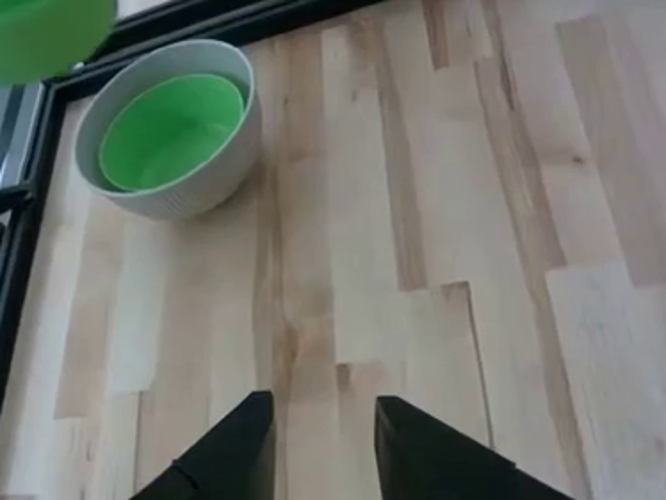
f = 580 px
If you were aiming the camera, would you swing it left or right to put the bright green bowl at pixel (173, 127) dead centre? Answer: left
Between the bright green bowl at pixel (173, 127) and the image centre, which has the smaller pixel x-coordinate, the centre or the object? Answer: the object
